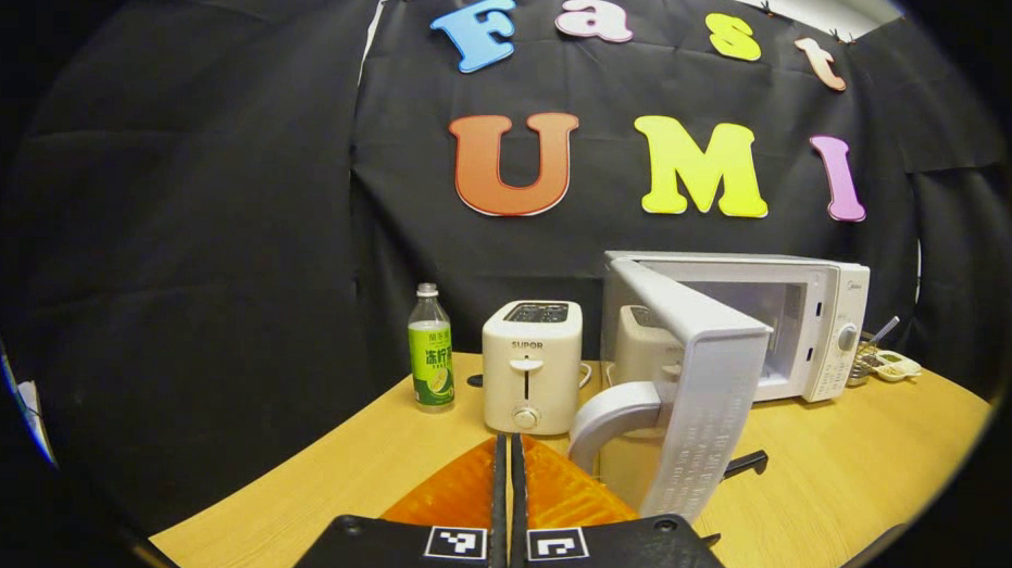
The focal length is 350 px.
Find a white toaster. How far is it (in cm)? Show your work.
Pixel: (535, 381)
Edges: (484, 368), (582, 366)
Apparent size = sqrt((582 - 484)^2 + (368 - 366)^2) = 98 px
True size: about 11.6 cm
Depth = focal length * true size / apparent size = 350 * 11.6 / 98 = 41.4 cm
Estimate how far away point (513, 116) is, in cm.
75.7
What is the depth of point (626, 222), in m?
0.743
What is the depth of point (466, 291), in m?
0.780
